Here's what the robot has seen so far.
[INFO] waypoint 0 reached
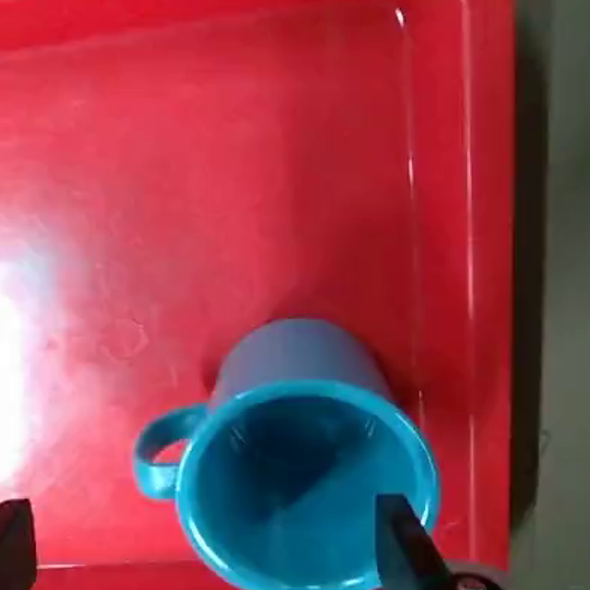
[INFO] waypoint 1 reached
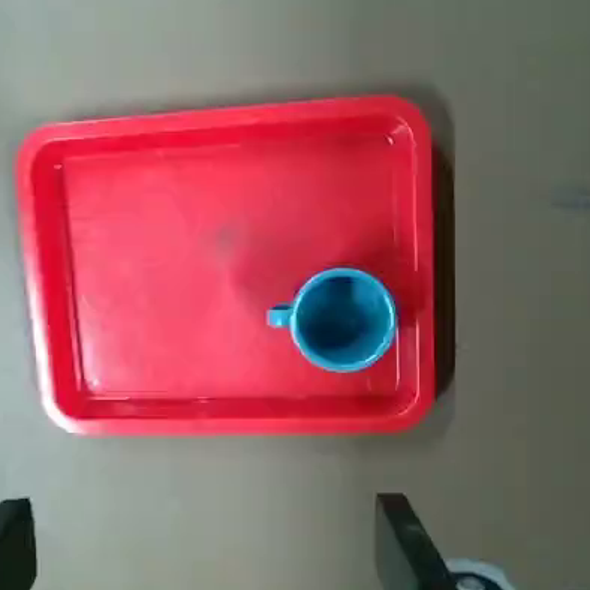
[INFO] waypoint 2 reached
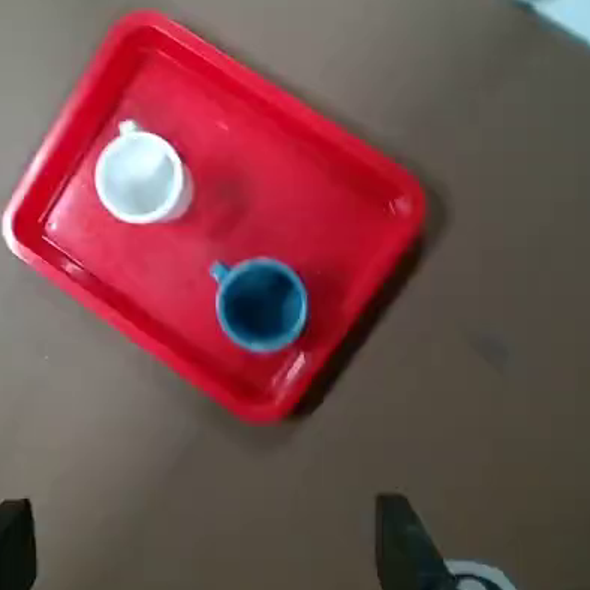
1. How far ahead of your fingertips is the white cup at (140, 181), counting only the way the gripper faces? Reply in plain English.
Moving straight along its axis, the tool tip reaches the level of the white cup at (140, 181) after 36.8 cm.
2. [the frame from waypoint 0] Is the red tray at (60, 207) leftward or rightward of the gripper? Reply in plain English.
The side of the gripper that the red tray at (60, 207) is on is the left.
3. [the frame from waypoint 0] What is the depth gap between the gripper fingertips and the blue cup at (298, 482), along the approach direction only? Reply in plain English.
Moving straight along its axis, the tool tip reaches the level of the blue cup at (298, 482) after 6.7 cm.
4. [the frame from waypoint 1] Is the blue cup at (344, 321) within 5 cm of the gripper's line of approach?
No
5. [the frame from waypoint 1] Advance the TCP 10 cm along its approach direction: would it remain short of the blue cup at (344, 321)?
Yes
